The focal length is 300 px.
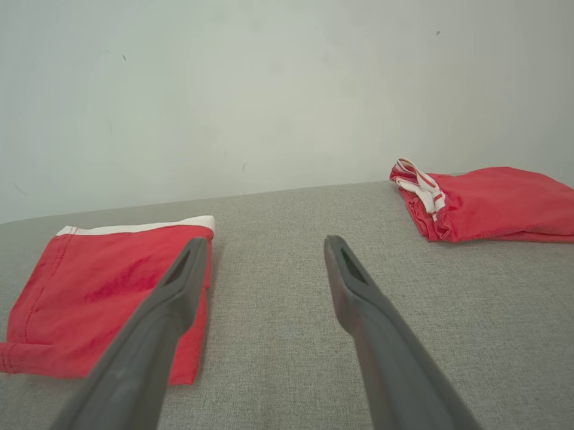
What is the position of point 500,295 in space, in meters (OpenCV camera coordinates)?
(0.176, 0.067, 0.239)

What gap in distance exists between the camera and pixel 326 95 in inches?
22.63

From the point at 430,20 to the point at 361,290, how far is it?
594 millimetres

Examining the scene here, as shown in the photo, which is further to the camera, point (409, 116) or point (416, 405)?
point (409, 116)

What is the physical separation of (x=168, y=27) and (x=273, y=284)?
524mm

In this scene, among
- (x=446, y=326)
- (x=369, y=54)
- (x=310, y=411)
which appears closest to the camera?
(x=310, y=411)

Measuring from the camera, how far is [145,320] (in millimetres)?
70

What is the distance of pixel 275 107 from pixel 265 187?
166 millimetres

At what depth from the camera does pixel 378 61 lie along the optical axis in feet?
1.79

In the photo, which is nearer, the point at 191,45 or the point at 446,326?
the point at 446,326

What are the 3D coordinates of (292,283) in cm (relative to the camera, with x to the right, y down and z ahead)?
(0.5, 6.5, 27.5)

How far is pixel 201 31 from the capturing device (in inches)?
21.32

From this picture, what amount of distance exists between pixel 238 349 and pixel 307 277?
0.09 meters

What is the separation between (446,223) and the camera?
0.29 metres

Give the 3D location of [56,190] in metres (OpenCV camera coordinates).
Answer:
(-0.562, -0.060, 0.693)

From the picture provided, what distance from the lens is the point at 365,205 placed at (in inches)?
15.74

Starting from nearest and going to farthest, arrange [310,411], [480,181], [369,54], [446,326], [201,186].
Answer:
[310,411]
[446,326]
[480,181]
[369,54]
[201,186]

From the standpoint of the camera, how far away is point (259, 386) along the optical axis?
19.4cm

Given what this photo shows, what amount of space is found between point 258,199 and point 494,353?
0.35m

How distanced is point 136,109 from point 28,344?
520mm

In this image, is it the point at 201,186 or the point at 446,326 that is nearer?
the point at 446,326

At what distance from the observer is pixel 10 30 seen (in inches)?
21.81

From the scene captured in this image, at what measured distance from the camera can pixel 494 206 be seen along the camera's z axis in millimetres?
309
